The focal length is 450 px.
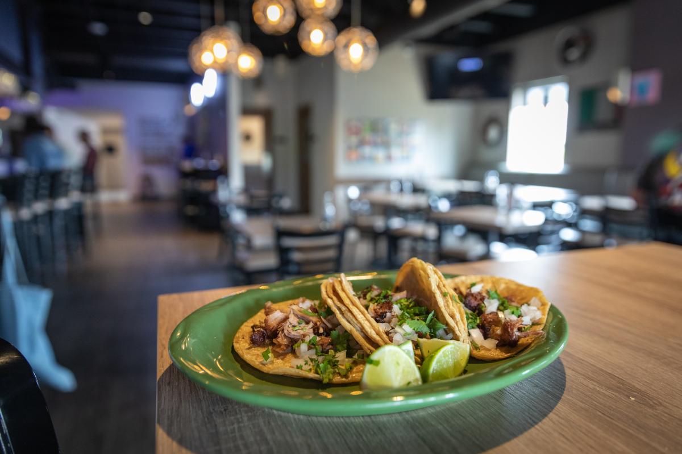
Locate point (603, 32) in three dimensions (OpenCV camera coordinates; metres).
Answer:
(3.93, -2.91, 6.68)

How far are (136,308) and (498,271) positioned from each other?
12.1 feet

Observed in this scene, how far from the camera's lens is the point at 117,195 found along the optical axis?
48.2 ft

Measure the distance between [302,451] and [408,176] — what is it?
28.1ft

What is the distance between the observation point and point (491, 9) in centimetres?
735

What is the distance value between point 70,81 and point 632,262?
14890 millimetres

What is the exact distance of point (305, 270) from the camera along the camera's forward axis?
299 cm

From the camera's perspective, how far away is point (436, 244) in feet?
15.1

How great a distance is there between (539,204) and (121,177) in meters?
14.3

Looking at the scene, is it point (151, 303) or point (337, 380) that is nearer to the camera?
point (337, 380)

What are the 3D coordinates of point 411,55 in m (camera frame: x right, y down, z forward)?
(1.38, -3.37, 8.80)

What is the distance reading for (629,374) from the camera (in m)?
0.73

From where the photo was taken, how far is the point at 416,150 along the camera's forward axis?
9.11 meters

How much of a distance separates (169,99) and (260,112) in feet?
17.0

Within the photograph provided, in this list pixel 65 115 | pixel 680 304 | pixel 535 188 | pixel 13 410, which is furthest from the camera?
pixel 65 115

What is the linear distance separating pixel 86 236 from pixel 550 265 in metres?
7.93

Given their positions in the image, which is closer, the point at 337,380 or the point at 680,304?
the point at 337,380

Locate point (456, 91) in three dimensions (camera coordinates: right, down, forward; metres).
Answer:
(2.17, -2.54, 8.40)

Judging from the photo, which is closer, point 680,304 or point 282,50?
point 680,304

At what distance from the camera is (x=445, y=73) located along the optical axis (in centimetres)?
851

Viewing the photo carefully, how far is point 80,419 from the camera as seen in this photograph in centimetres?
231

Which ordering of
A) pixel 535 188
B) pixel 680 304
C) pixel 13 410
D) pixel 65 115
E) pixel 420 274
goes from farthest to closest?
1. pixel 65 115
2. pixel 535 188
3. pixel 680 304
4. pixel 420 274
5. pixel 13 410

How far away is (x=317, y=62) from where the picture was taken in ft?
30.6
